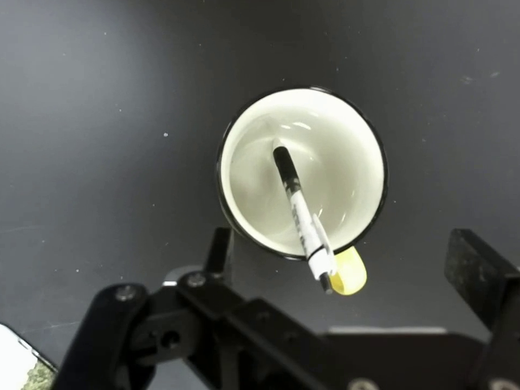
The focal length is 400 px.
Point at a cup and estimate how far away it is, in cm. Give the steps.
Position in the image: (305, 117)
Edges: (217, 185), (385, 161)
Size in the image = sqrt((385 - 217)**2 + (185 - 161)**2) = 170 px
Actual size ~ 9.3 cm
Depth = focal length * actual size / size in the image = 400 * 9.3 / 170 = 21.9 cm
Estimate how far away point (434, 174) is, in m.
0.322
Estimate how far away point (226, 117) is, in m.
0.298
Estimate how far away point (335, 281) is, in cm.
23.8
